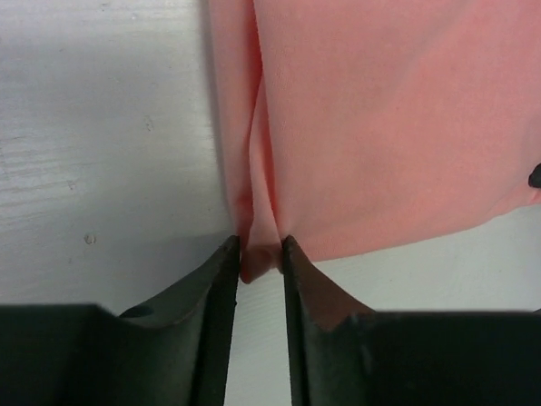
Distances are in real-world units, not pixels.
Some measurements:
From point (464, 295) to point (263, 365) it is 145 mm.
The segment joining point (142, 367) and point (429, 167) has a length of 164 mm.
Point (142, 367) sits 51 mm from the camera.
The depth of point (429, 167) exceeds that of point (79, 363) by 139 mm.
